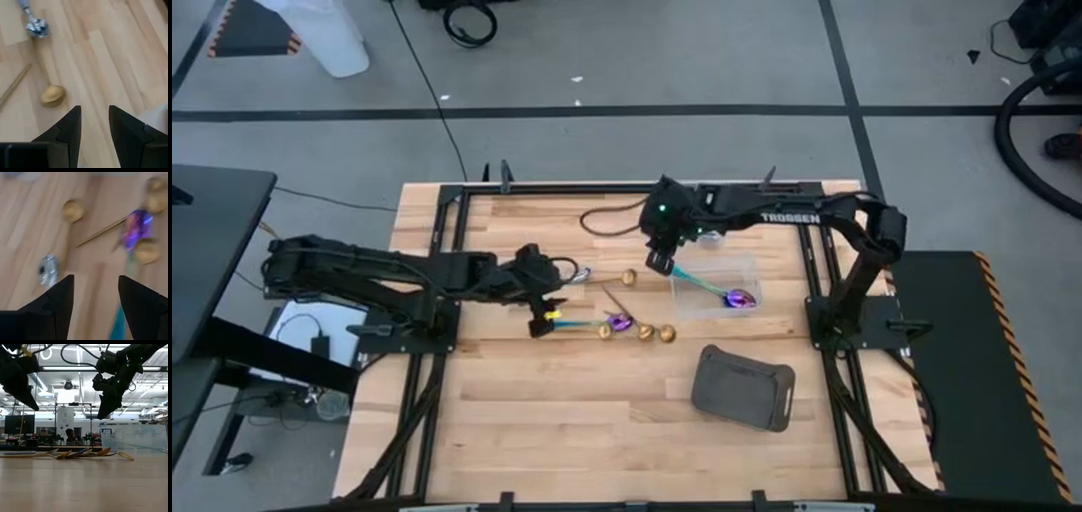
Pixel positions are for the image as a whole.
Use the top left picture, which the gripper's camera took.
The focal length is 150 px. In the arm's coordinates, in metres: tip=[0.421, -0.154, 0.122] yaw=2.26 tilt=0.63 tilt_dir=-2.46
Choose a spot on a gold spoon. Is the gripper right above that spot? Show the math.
Gold spoon: pixel (52, 95)
Spot straight below the gripper: (89, 119)
Offset right in the image ≈ -0.055 m
Offset up in the image ≈ 0.034 m
Image right, in the arm's axes = (cos(yaw), sin(yaw)) = (cos(2.26), sin(2.26)) = (-0.636, 0.772)
Image up, in the arm's axes = (-sin(yaw), cos(yaw)) = (-0.772, -0.636)
Move = offset right * image right + offset up * image up = -0.055 * (-0.636, 0.772) + 0.034 * (-0.772, -0.636) = (0.009, -0.064) m
Target = tip + move = (0.421, -0.154) + (0.009, -0.064) = (0.430, -0.218) m
Distance to move = sqrt(0.009^2 + (-0.064)^2) = 0.065 m
Lined up (within 0.02 m)? 0.065 >= 0.02, so no
